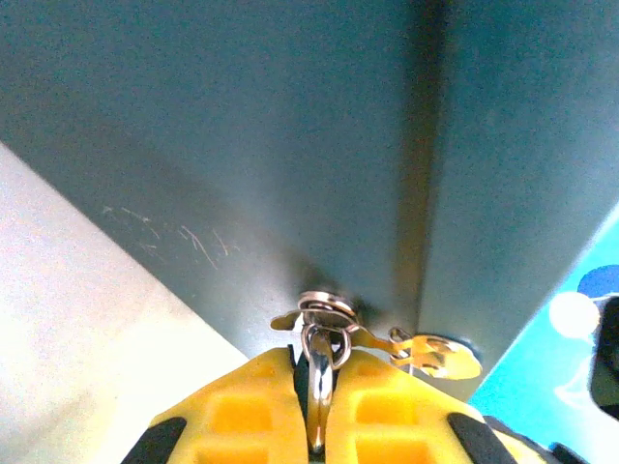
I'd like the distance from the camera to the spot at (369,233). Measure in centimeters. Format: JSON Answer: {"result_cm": 6.0}
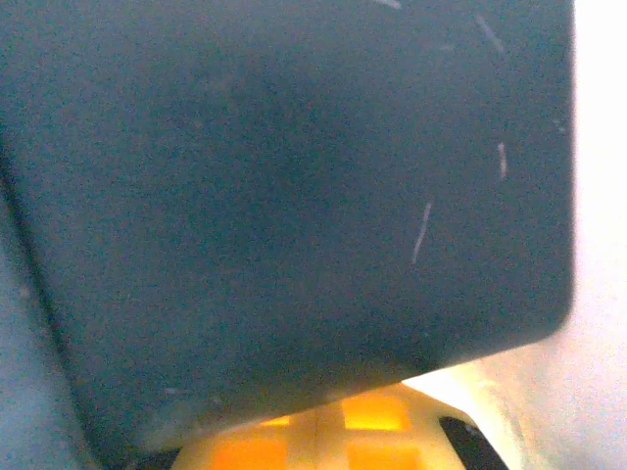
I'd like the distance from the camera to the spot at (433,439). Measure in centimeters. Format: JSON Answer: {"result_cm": 5.7}
